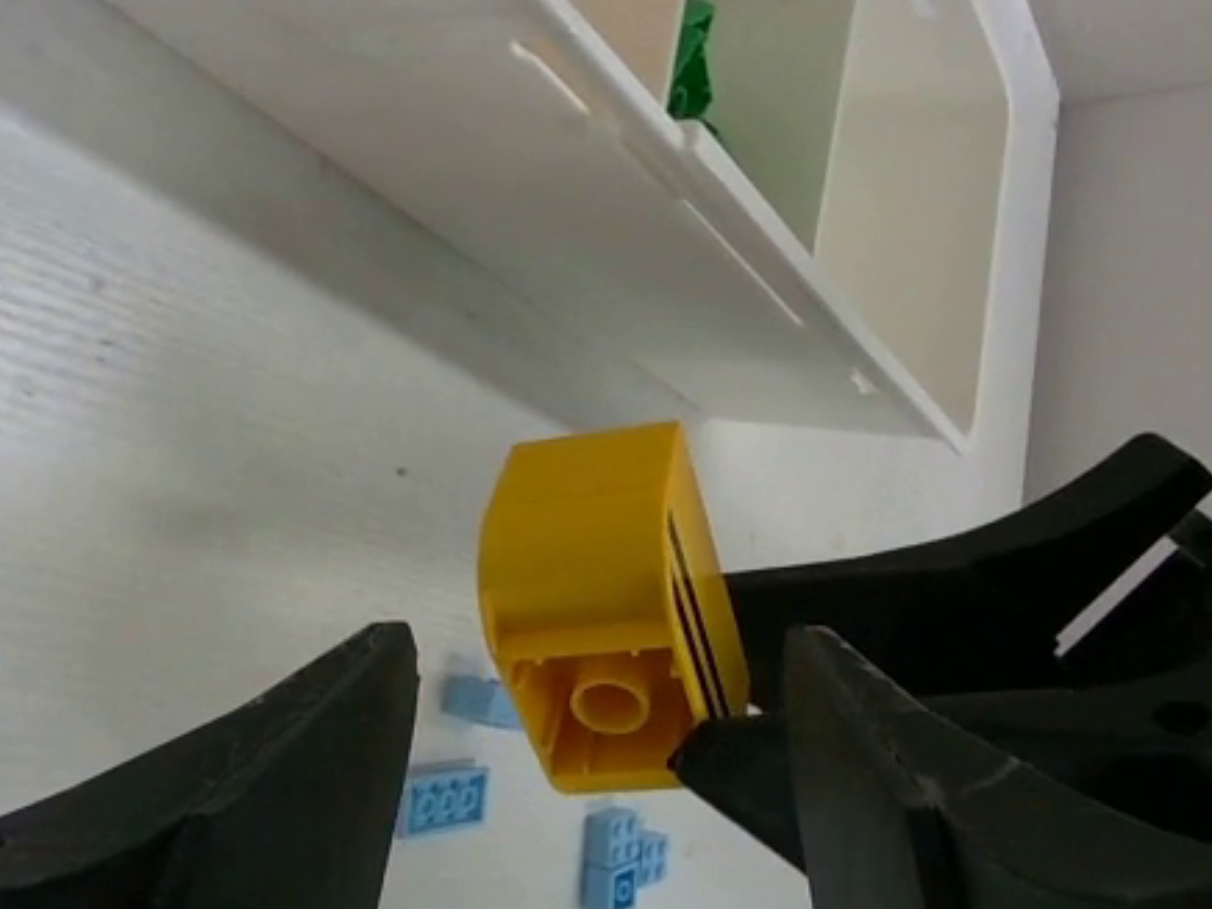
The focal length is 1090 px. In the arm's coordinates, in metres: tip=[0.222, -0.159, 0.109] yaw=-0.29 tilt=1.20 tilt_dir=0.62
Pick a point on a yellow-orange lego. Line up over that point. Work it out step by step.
Yellow-orange lego: at (610, 629)
Going straight down, the gripper lands at: (137, 594)
Gap right in the picture ≈ 0.014 m
Gap up in the picture ≈ 0.000 m
Picture right, in the arm's axes = (cos(yaw), sin(yaw)) = (cos(-0.29), sin(-0.29)) = (0.958, -0.286)
Picture up, in the arm's axes = (-sin(yaw), cos(yaw)) = (0.286, 0.958)
Move = gap right × picture right + gap up × picture up = 0.014 × (0.958, -0.286) + 0.000 × (0.286, 0.958) = (0.013, -0.004) m
Target = tip + move = (0.222, -0.159) + (0.013, -0.004) = (0.235, -0.163) m
Distance to move = √(0.013² + (-0.004)²) = 0.014 m
Already lined up (within 0.02 m)? 0.014 < 0.02, so yes
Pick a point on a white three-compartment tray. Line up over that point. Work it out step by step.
White three-compartment tray: at (457, 12)
Going straight down, the gripper lands at: (137, 594)
Gap right in the picture ≈ 0.009 m
Gap up in the picture ≈ 0.097 m
Picture right, in the arm's axes = (cos(yaw), sin(yaw)) = (cos(-0.29), sin(-0.29)) = (0.958, -0.286)
Picture up, in the arm's axes = (-sin(yaw), cos(yaw)) = (0.286, 0.958)
Move = gap right × picture right + gap up × picture up = 0.009 × (0.958, -0.286) + 0.097 × (0.286, 0.958) = (0.036, 0.090) m
Target = tip + move = (0.222, -0.159) + (0.036, 0.090) = (0.258, -0.069) m
Distance to move = √(0.036² + 0.090²) = 0.097 m
Already lined up (within 0.02 m)? 0.097 ≥ 0.02, so no
